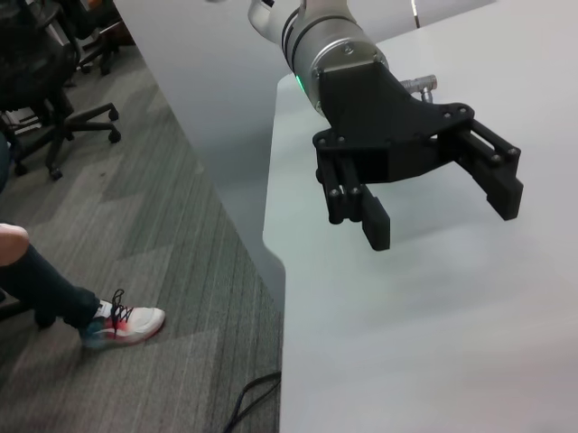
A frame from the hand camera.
Does the camera see the surface at (x=259, y=119) from a shorter distance than the surface at (x=85, y=45)?
yes

Give me the range from the camera to the surface at (x=162, y=275). I need it in m.
roughly 1.85 metres

Estimate the camera's range to the surface at (x=57, y=15). I need it in m.
roughly 3.55 metres

From the viewpoint of this shot, is the surface at (x=90, y=221) under 1 metre away?
no

Report the depth value at the surface at (x=35, y=386). I need it in m.
roughly 1.63 metres

From where this photo was taken, how far away is the surface at (x=225, y=26), in m?
roughly 0.77 metres

Could you work out the distance between the surface at (x=90, y=221) and the surface at (x=57, y=15), in m?
roughly 1.89 metres

